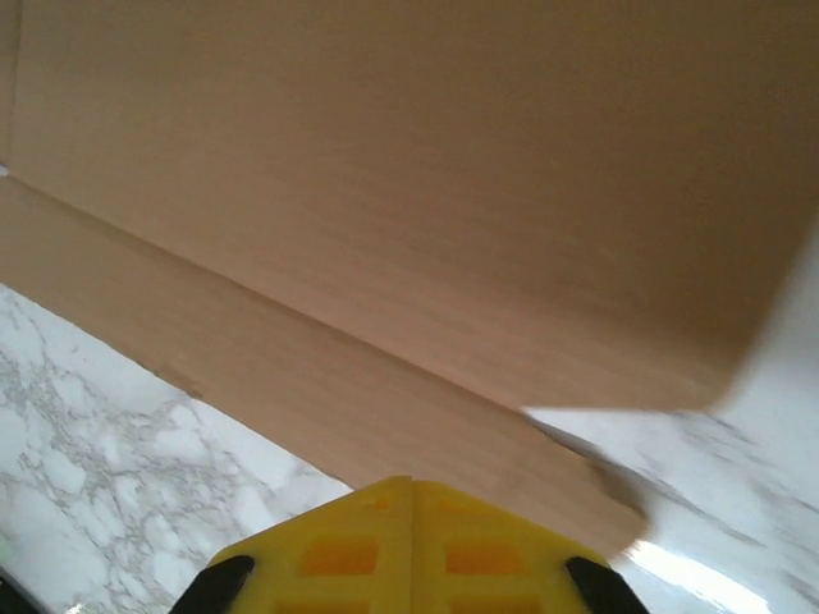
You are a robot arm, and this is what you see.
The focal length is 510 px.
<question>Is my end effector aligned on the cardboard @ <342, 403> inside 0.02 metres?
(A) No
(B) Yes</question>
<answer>(A)</answer>
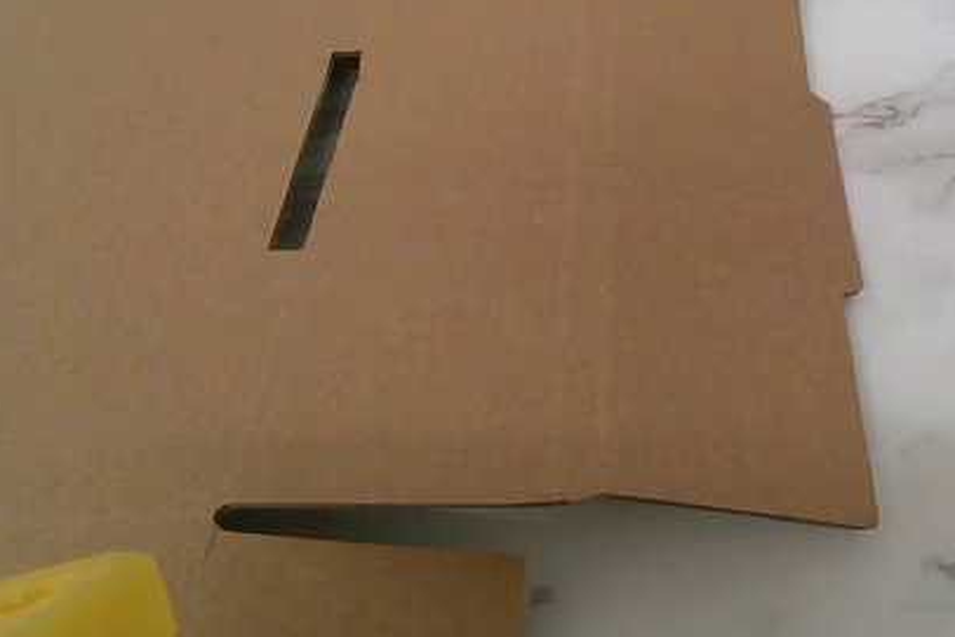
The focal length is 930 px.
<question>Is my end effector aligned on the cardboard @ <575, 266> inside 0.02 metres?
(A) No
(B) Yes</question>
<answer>(B)</answer>
